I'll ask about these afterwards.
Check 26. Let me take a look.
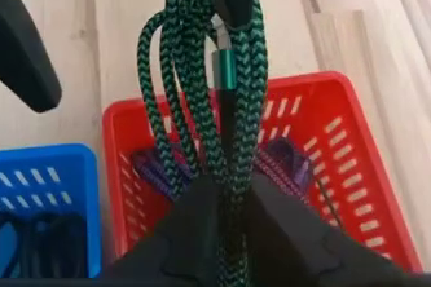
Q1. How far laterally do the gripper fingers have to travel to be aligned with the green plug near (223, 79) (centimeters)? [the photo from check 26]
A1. left by 0.4

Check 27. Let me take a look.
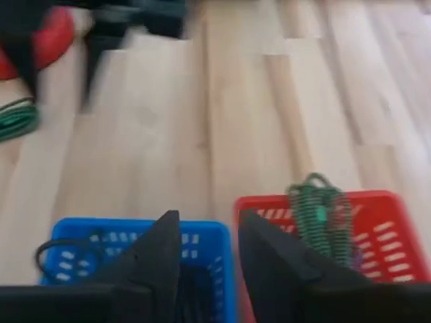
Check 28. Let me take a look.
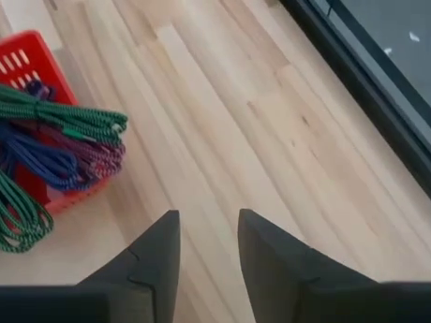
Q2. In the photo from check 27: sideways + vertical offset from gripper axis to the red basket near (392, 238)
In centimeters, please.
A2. right by 13.0, then down by 5.8

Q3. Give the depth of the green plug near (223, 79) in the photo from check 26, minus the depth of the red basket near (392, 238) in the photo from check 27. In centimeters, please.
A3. -11.3

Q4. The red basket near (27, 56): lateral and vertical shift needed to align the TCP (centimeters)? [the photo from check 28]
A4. left by 14.9, then up by 5.7

